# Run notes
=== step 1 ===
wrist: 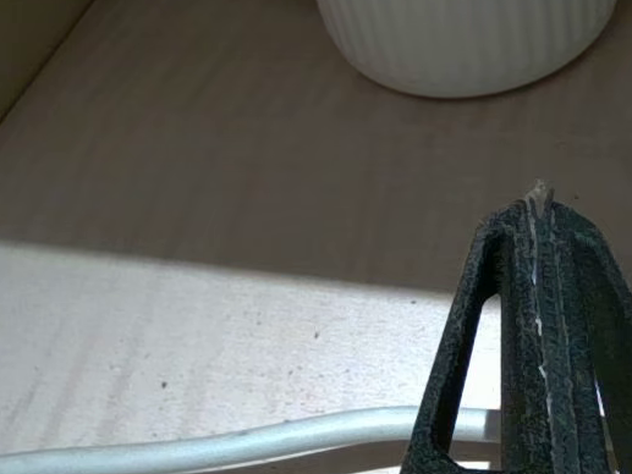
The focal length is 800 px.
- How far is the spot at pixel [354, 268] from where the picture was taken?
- Roughly 22.7 cm.
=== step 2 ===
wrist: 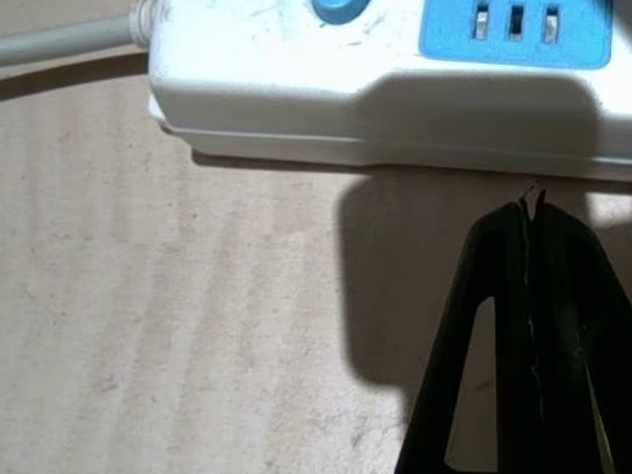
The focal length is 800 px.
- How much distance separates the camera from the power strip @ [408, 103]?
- Roughly 14.1 cm.
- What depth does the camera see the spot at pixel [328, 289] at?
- Roughly 15.9 cm.
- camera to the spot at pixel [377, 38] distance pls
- Roughly 14.1 cm.
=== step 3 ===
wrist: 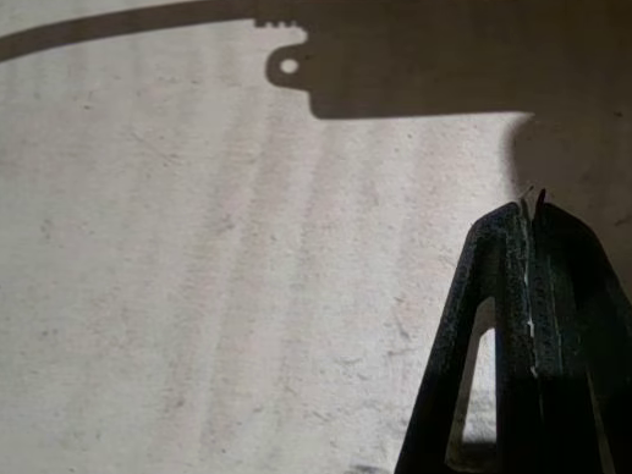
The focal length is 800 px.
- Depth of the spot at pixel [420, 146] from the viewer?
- Roughly 15.0 cm.
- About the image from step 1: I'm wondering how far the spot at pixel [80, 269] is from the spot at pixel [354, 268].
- Roughly 8.6 cm.
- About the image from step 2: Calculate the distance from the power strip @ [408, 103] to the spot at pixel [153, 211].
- Roughly 6.3 cm.
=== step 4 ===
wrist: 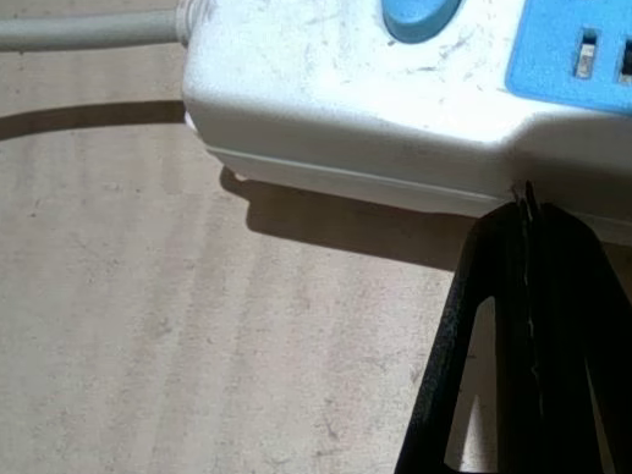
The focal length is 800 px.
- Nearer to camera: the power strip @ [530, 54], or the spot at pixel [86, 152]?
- The power strip @ [530, 54].
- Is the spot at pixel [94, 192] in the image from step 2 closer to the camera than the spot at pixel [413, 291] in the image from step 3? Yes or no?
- No.
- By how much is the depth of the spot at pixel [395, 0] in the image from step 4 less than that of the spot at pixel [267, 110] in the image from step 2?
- 2.8 cm.
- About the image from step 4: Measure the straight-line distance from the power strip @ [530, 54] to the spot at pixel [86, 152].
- Roughly 10.5 cm.
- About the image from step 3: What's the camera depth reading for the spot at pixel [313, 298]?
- Roughly 14.3 cm.
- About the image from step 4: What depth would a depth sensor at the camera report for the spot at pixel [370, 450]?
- Roughly 14.2 cm.
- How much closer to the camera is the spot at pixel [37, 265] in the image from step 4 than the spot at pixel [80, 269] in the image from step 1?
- 8.3 cm.
